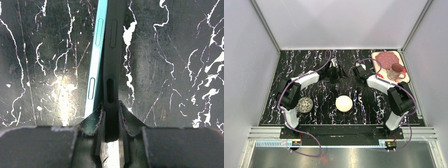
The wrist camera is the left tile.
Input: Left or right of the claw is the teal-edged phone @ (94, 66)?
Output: left
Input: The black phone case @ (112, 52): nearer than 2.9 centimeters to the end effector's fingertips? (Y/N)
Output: N
